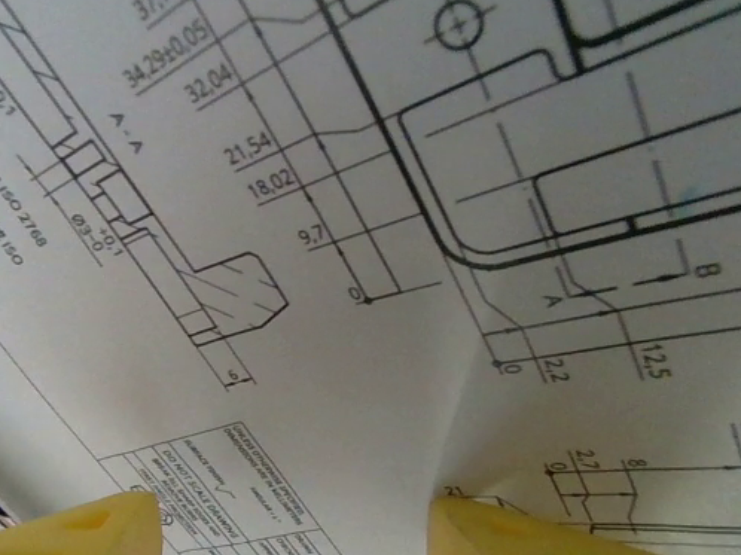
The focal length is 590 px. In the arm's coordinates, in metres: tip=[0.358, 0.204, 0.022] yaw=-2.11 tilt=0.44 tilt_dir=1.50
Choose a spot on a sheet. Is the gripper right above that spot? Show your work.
Sheet: pixel (299, 244)
Going straight down, the gripper lands at: (310, 491)
Error right in the picture ≈ -0.003 m
Error up in the picture ≈ 0.048 m
Picture right, in the arm's axes = (cos(yaw), sin(yaw)) = (cos(-2.11), sin(-2.11)) = (-0.513, -0.858)
Picture up, in the arm's axes = (-sin(yaw), cos(yaw)) = (0.858, -0.513)
Move = error right × picture right + error up × picture up = -0.003 × (-0.513, -0.858) + 0.048 × (0.858, -0.513) = (0.043, -0.022) m
Goal = tip + move = (0.358, 0.204) + (0.043, -0.022) = (0.401, 0.182) m
Length of the move = √(0.043² + (-0.022)²) = 0.048 m
Lined up (within 0.02 m)? 0.048 ≥ 0.02, so no
